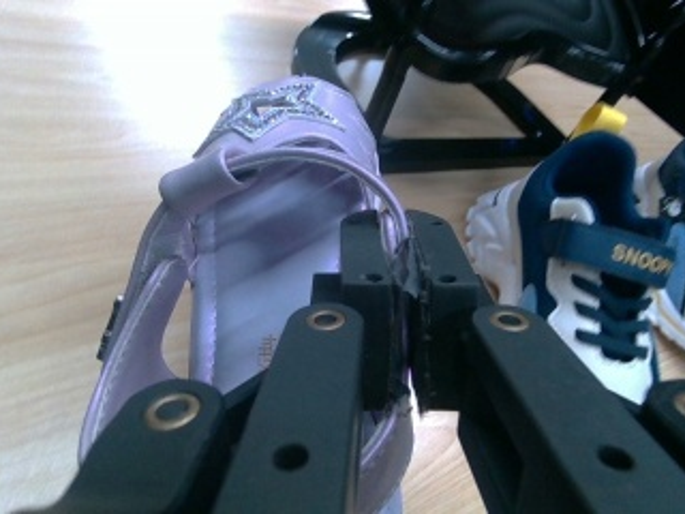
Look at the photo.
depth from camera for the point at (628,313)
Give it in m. 0.225 m
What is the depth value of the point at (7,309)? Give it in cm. 20.6 cm
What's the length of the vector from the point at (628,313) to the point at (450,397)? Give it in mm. 186 mm
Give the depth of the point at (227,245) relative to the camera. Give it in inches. 4.8 in
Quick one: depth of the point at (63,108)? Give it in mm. 294 mm
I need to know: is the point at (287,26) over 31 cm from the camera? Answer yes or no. Yes
